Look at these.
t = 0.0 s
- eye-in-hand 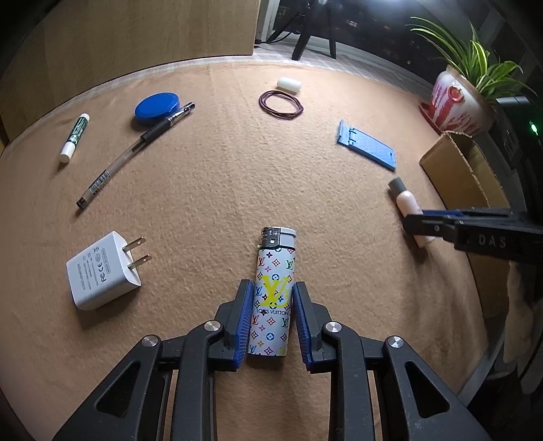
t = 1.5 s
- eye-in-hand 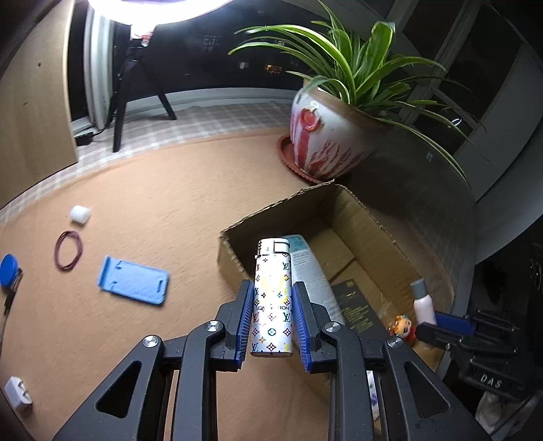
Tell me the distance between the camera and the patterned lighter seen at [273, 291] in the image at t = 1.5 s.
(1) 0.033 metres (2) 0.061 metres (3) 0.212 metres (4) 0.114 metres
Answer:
(4)
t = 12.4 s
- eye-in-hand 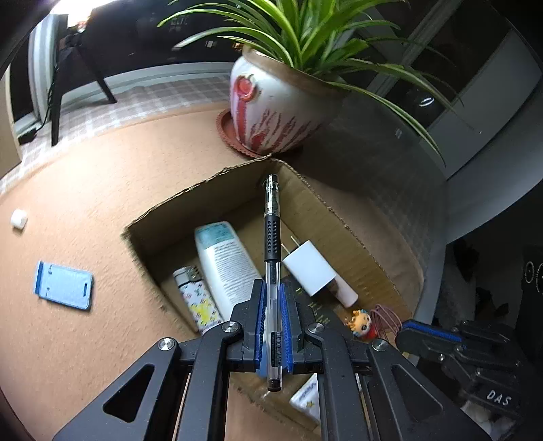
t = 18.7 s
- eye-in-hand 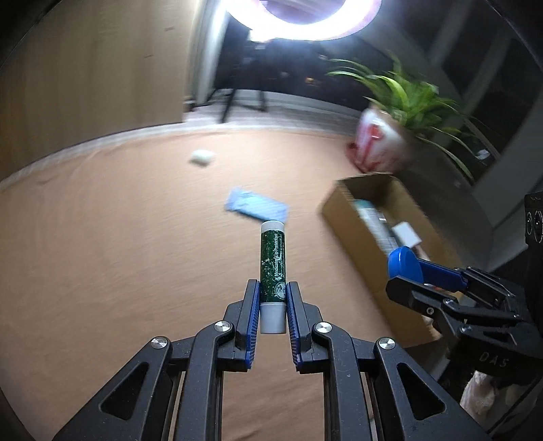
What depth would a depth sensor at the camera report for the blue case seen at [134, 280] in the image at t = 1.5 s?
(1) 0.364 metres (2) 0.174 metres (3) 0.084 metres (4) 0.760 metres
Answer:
(2)
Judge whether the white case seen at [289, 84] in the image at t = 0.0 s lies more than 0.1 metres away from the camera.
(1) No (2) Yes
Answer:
(2)
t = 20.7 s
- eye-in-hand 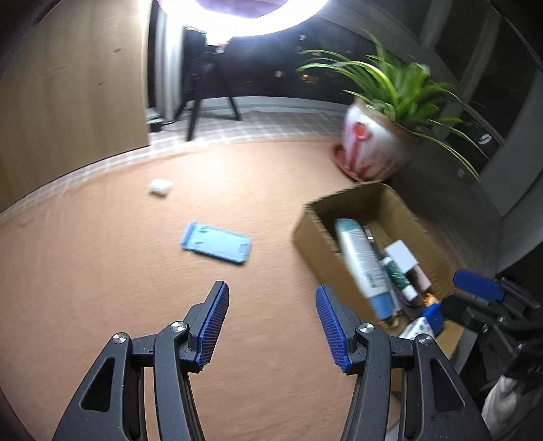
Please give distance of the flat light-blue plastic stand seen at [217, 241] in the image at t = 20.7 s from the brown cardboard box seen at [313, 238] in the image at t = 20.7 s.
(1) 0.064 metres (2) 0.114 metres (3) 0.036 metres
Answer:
(2)
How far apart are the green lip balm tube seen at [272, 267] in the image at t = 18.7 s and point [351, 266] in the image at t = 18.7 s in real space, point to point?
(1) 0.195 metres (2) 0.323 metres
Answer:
(1)
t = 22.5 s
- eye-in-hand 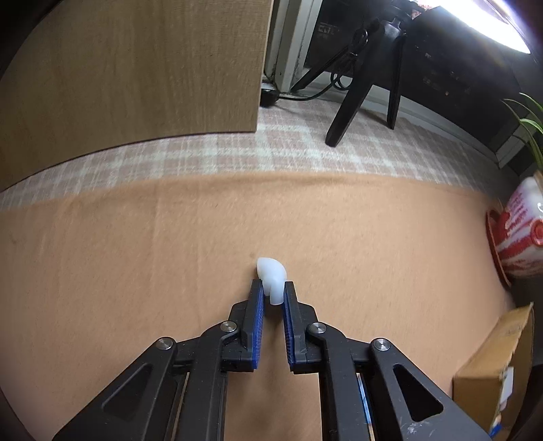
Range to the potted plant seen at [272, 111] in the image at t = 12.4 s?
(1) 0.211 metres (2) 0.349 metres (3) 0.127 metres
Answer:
(1)
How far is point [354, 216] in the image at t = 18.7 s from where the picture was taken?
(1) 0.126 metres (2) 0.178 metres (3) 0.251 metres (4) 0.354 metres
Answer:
(3)
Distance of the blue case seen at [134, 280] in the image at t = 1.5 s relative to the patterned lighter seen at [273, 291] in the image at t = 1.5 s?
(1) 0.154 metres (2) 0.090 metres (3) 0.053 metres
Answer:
(1)
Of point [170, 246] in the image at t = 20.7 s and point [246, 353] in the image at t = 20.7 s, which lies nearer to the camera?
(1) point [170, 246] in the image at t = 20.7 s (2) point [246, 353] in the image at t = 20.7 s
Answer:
(2)
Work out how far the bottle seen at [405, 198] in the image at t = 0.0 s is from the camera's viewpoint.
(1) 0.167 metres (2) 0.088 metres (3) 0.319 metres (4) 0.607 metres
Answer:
(1)
